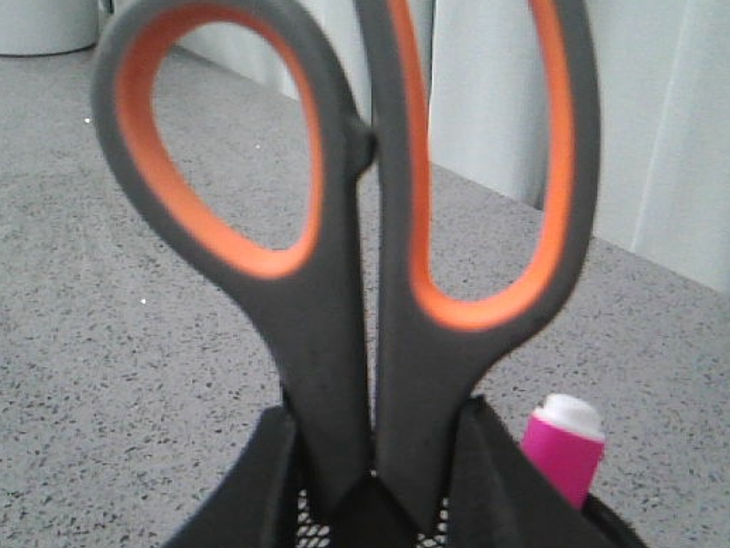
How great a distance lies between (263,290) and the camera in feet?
0.345

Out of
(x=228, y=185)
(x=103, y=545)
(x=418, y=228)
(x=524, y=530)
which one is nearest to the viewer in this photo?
(x=524, y=530)

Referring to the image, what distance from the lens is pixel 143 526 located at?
9.78 inches

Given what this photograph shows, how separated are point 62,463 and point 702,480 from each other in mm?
251

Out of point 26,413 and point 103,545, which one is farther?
point 26,413

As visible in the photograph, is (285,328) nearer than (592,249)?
Yes

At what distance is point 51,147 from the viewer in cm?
56.1

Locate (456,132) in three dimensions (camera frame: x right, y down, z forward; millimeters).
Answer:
(70, -109, 527)

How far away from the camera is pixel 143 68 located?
104 mm

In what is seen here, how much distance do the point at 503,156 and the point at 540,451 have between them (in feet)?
1.284

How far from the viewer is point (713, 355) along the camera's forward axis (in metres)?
0.346

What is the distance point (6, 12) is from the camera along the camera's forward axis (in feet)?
2.495

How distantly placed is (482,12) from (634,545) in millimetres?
402

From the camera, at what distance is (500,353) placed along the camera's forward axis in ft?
0.362

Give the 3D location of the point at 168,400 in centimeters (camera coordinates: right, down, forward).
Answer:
(-8.6, 5.5, 30.6)

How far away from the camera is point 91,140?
576 millimetres

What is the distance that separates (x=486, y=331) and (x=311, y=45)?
0.164 feet

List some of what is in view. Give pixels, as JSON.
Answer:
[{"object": "scissors", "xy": [362, 228]}]
